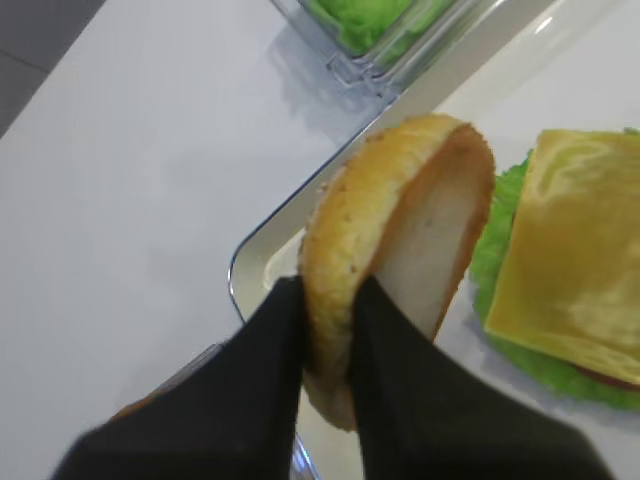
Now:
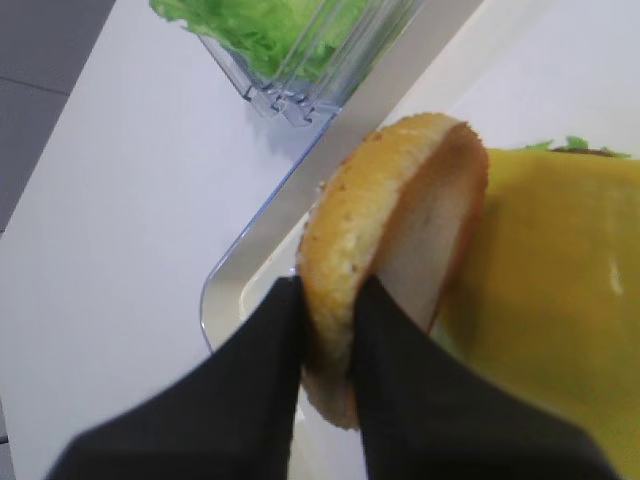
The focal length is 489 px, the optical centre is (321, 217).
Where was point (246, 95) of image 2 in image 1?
[329, 64]
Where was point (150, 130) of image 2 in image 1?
[164, 98]
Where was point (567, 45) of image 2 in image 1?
[612, 59]
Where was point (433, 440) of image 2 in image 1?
on the gripper
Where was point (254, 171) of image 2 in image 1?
[287, 145]
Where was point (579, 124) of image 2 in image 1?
[619, 124]
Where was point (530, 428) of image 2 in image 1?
on the gripper
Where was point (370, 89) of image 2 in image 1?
[431, 76]
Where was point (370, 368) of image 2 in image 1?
on the gripper
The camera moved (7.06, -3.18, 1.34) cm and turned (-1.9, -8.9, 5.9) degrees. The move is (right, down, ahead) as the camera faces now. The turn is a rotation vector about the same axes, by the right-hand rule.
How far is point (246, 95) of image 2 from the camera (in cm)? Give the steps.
Match in image 1: (329, 64)
Lens distortion: small
Without the rotation = (329, 64) rotated by (1.9, 8.9, -5.9) degrees = (389, 40)
Disparity in x = 389 − 246 = 143 px
Pixels from centre = 389 − 321 = 68 px
Depth = (focal length × move right − pixels from centre × move ahead) ÷ disparity = (489 × 7.06 − 68 × 1.34) ÷ 143 = (3452.34 − 91.12) ÷ 143 = 3361.22 ÷ 143 = 23.5 cm
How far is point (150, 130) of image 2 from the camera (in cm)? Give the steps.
Match in image 1: (164, 98)
Lens distortion: small
Without the rotation = (164, 98) rotated by (1.9, 8.9, -5.9) degrees = (232, 98)
Disparity in x = 232 − 150 = 82 px
Pixels from centre = 232 − 321 = -89 px
Depth = (focal length × move right − pixels from centre × move ahead) ÷ disparity = (489 × 7.06 − (-89) × 1.34) ÷ 82 = (3452.34 − (-119.26)) ÷ 82 = 3571.6 ÷ 82 = 43.6 cm
